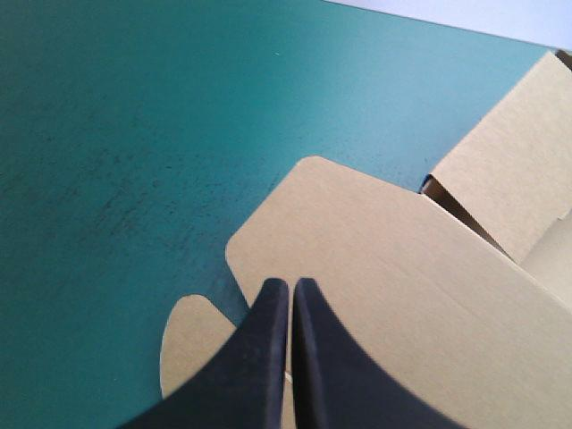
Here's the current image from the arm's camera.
1. Camera distance of point <150, 138>? Answer in centimeters. Answer in a sentence.
From where the picture was taken, point <150, 138> is about 52.5 cm away.
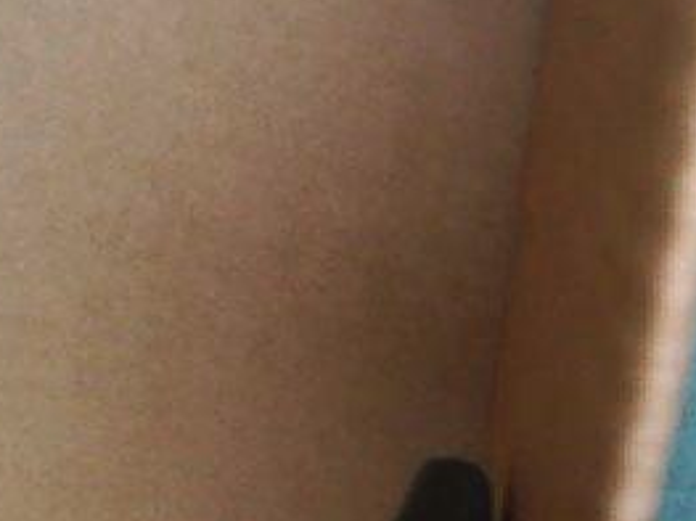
2. Camera distance of point <247, 186>? Answer in centimeters. Answer in a sentence.
From where the picture was taken, point <247, 186> is about 20.6 cm away.
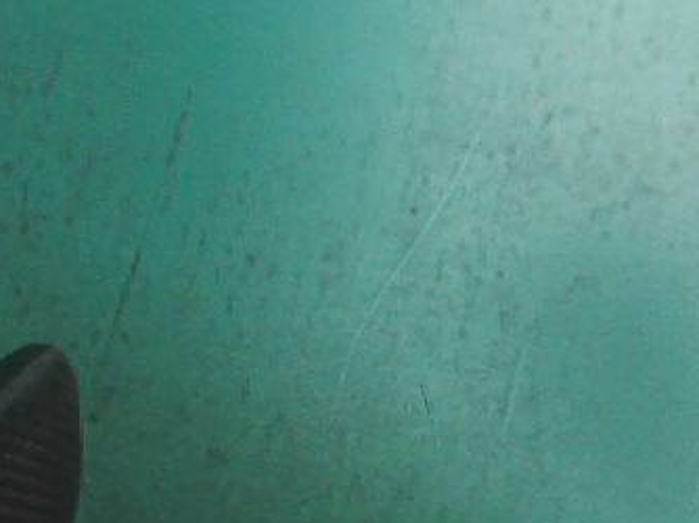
3. Camera distance of point <538, 199>? Answer in centimeters. Answer in a sentence.
From where the picture was taken, point <538, 199> is about 29.3 cm away.
